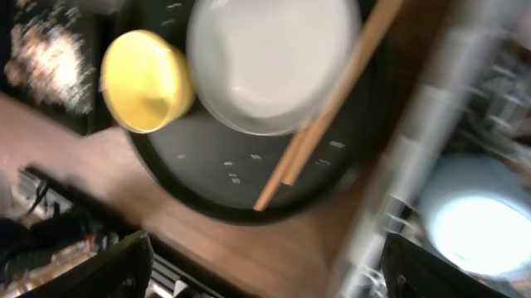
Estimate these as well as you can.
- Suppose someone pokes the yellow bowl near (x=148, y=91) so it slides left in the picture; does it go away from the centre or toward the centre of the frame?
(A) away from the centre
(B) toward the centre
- A
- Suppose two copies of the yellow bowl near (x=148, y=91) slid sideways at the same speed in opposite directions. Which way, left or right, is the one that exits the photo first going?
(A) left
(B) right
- A
